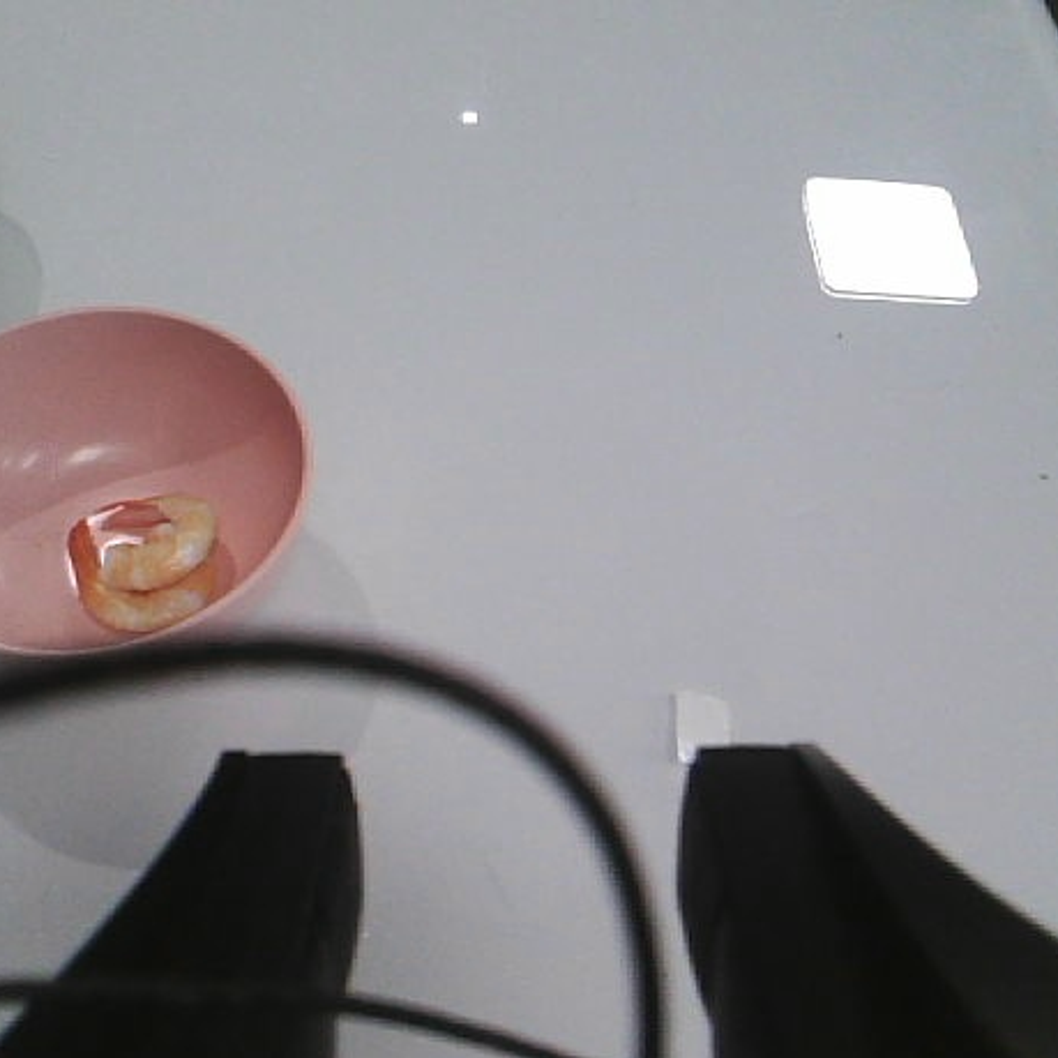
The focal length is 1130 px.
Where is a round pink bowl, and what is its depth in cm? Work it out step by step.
Position in the image: (70, 413)
Endpoints: (53, 314), (115, 643)
Size in pixels = √((115 - 53)² + (643 - 314)²) = 335 px
Actual size ≈ 11.3 cm
Distance from the camera = focal length · actual size / size in pixels = 1130 · 11.3 / 335 = 38.1 cm
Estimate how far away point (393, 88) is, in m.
0.57
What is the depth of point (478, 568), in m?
0.42
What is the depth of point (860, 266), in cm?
52.6
